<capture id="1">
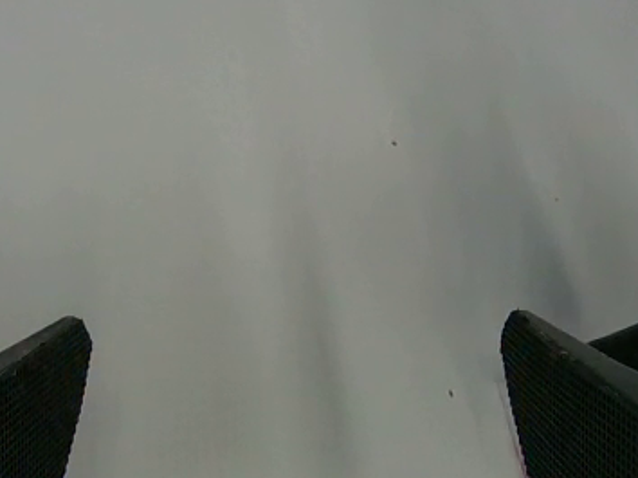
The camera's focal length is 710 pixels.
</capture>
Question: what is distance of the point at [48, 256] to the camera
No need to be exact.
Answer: 295 millimeters

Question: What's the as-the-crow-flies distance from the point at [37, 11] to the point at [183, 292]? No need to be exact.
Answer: 153 millimeters

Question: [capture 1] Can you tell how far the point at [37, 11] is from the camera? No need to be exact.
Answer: 332 millimeters

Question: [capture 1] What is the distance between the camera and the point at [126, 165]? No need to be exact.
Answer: 324 millimeters

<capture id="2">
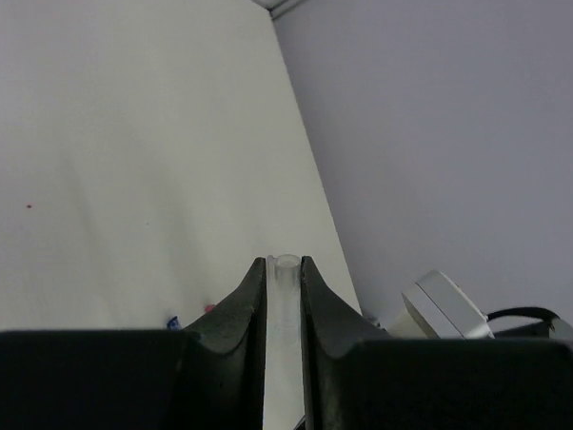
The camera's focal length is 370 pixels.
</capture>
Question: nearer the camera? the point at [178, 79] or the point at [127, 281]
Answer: The point at [127, 281]

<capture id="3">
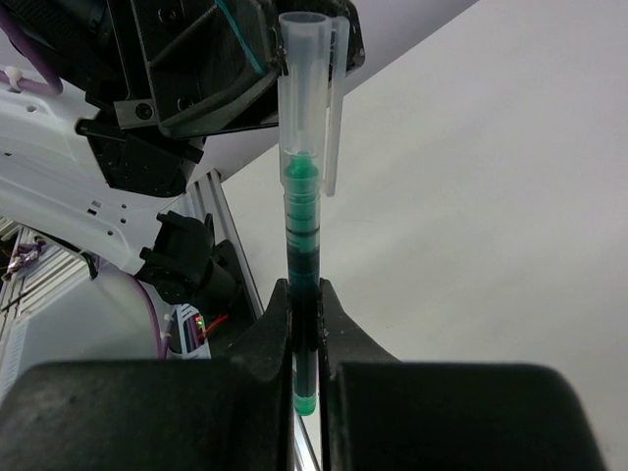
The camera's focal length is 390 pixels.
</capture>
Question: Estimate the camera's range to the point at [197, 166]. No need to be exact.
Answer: 736 millimeters

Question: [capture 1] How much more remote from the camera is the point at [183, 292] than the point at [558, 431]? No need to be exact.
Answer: 195 millimeters

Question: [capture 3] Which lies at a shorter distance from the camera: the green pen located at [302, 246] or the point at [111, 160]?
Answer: The green pen located at [302, 246]

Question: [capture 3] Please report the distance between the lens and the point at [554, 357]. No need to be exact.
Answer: 318 millimeters

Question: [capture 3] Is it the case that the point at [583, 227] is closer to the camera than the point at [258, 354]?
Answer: No

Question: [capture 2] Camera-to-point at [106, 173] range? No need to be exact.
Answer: 362 millimeters

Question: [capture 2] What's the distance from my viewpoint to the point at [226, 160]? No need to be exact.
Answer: 527 millimeters

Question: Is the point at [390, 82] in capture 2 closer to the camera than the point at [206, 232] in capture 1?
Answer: No

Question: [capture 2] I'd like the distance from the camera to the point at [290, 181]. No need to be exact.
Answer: 672 millimeters

